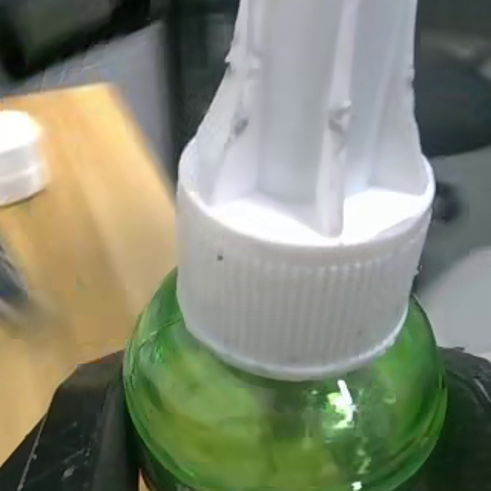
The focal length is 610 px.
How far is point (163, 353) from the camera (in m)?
0.071
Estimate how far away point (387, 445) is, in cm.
6.8
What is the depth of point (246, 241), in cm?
5.6
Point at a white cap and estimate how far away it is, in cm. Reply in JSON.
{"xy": [307, 184], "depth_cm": 5.6}
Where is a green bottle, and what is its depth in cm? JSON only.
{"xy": [287, 376], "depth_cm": 6.2}
